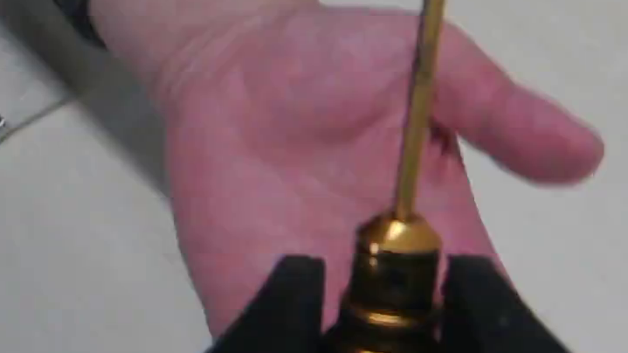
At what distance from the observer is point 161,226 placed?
410 mm

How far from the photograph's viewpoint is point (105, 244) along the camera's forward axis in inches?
16.13

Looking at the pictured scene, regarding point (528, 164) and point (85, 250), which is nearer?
point (528, 164)

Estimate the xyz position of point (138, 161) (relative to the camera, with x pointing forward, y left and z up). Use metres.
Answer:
(0.431, 0.094, 0.008)

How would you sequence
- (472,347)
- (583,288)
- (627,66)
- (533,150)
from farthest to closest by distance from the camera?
(627,66)
(583,288)
(533,150)
(472,347)

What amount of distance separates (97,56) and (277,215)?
1.000ft

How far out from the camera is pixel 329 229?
20.0 cm

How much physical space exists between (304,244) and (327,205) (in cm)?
1.2

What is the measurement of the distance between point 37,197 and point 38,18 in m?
0.12

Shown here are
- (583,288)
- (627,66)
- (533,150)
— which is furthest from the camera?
(627,66)

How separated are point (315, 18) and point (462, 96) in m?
0.04

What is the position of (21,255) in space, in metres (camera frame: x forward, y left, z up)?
(0.415, 0.149, -0.040)

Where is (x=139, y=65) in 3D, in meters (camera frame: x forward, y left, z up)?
(0.233, 0.051, 0.033)

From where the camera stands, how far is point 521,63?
425 millimetres

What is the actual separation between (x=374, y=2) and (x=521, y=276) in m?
0.19

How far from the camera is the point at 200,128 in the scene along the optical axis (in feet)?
0.69

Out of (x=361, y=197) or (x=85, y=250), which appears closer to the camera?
(x=361, y=197)

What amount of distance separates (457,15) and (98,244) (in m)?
0.23

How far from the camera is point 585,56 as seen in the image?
1.380 ft

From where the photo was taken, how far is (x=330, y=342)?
89 millimetres

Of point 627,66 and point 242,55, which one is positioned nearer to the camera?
point 242,55

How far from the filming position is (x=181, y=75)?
218mm

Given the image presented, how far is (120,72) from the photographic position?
0.46 m
